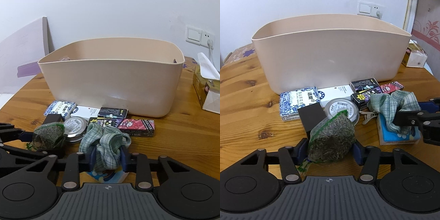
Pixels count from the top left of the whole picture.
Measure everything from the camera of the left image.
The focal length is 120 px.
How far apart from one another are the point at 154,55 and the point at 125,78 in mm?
202

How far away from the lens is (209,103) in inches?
8.88

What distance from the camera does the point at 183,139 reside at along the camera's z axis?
19.5 cm

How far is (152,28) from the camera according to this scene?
0.515 meters

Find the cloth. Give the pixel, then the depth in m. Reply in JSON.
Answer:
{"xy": [106, 144], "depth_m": 0.123}

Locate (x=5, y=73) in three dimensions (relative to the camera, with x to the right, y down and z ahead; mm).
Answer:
(-963, -363, 839)

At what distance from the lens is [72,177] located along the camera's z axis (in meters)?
0.061

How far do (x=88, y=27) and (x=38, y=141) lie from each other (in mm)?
663

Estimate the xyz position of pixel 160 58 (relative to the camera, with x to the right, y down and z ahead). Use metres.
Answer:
(0.141, -0.147, 0.317)

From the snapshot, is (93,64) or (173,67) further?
(93,64)

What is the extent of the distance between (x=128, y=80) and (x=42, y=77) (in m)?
0.437

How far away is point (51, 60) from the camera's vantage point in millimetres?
284

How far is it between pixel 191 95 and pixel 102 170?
0.298 metres

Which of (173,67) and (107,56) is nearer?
(173,67)

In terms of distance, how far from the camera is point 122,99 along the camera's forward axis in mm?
219

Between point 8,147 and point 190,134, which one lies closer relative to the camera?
point 8,147

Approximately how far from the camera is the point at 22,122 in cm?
27.1

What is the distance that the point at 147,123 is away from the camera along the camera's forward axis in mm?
202
